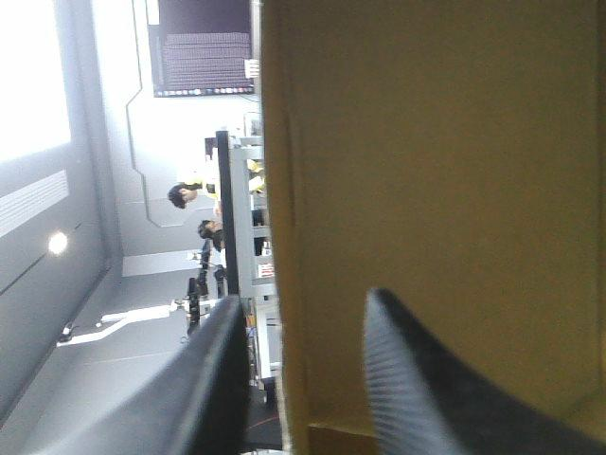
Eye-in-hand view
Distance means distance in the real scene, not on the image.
<question>Tell me the distance between pixel [128, 110] and pixel [64, 390]. Use a full sentence.</question>
<answer>A straight line from pixel [128, 110] to pixel [64, 390] would be 8.1 feet long.</answer>
<question>Depth to pixel [128, 110], please. Use a full sentence.</question>
<answer>From where the picture was taken, pixel [128, 110] is about 14.7 feet away.</answer>
<question>In this image, which is closer: pixel [130, 204] or pixel [62, 360]? Use a full sentence.</question>
<answer>From the camera's viewpoint, the closer of pixel [130, 204] and pixel [62, 360] is pixel [62, 360].</answer>
<question>Say how far pixel [130, 204] is from pixel [151, 181]. Tell me briefly.</question>
<answer>Pixel [130, 204] and pixel [151, 181] are 1.1 feet apart.</answer>
<question>What's the as-the-crow-flies distance from pixel [62, 360] to pixel [184, 378]? Tell me briefly.</question>
<answer>Between pixel [62, 360] and pixel [184, 378], the distance is 14.7 feet.</answer>
<question>Of pixel [184, 378] and pixel [151, 181], which has the smaller depth? Use a full sentence.</question>
<answer>In this photo, of pixel [184, 378] and pixel [151, 181], the one closer to the camera is pixel [184, 378].</answer>
